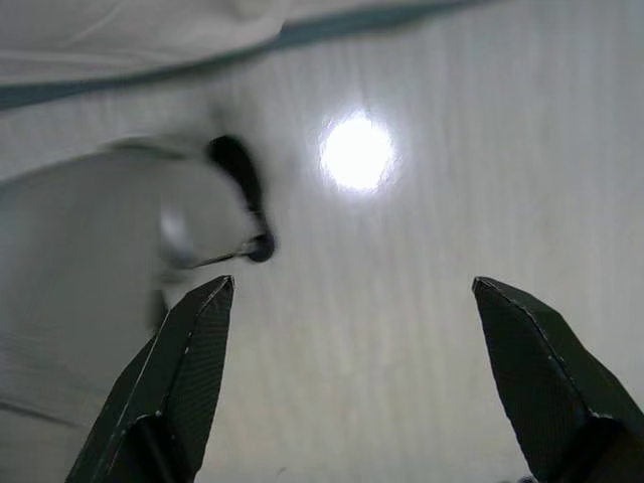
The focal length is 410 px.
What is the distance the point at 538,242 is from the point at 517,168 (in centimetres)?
12.5

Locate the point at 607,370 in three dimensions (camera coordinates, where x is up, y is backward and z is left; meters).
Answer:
(-0.025, -0.074, -0.052)

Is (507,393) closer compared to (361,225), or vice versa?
(507,393)

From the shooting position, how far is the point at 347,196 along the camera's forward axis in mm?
613

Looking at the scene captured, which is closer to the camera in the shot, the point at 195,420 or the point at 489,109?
the point at 195,420

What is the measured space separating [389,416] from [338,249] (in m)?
0.335

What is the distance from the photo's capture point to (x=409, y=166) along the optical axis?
605 millimetres

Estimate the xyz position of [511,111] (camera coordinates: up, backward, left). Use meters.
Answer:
(0.182, -0.588, -0.275)

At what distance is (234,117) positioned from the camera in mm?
552

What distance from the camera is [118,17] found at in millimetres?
231

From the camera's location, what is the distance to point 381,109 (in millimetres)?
580

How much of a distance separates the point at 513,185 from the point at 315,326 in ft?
1.255

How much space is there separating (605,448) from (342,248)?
569mm

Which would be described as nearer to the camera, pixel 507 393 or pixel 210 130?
pixel 507 393

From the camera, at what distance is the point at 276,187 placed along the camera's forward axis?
0.587m

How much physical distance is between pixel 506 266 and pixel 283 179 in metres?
0.379

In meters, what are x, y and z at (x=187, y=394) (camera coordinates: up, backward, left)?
(-0.029, -0.076, 0.025)

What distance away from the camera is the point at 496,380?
101mm

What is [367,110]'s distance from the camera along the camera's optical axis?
57.9cm

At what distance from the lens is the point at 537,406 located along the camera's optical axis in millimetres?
80

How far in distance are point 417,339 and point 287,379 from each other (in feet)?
0.768
